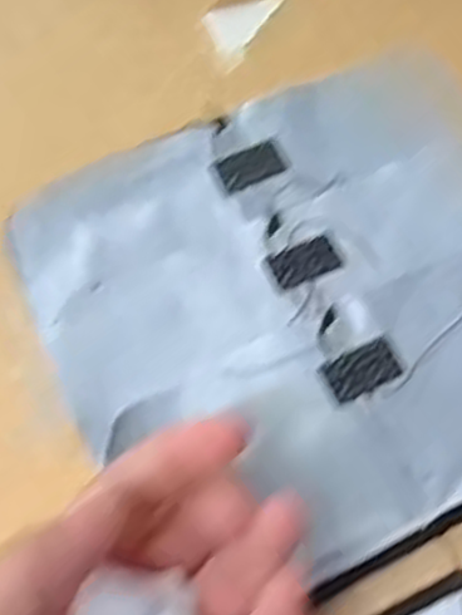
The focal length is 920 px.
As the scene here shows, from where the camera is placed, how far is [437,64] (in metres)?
0.383

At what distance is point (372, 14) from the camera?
0.390m

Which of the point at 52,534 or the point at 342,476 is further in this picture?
the point at 342,476

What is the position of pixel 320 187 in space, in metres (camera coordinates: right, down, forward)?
(0.036, -0.048, 0.366)

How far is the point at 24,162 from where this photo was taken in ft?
1.238

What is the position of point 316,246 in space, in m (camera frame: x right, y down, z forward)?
(0.033, -0.024, 0.356)

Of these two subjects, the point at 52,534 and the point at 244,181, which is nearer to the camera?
the point at 52,534

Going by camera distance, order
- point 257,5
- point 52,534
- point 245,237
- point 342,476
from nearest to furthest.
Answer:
1. point 52,534
2. point 342,476
3. point 245,237
4. point 257,5

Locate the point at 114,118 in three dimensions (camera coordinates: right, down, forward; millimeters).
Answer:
(-48, -78, 381)

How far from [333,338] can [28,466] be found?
0.116m

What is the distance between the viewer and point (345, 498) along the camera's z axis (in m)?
0.325

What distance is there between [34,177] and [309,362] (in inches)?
5.29

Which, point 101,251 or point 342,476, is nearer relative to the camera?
point 342,476

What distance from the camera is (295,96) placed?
380mm

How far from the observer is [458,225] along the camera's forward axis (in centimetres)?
35.7

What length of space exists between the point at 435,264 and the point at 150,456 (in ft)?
0.480

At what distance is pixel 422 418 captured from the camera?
332 mm

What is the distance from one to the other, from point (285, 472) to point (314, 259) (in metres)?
0.081

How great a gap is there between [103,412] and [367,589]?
108 mm

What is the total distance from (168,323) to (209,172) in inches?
2.57

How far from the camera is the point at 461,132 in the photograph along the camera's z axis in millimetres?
372

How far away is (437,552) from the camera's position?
12.72 inches

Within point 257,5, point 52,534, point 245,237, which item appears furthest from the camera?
point 257,5
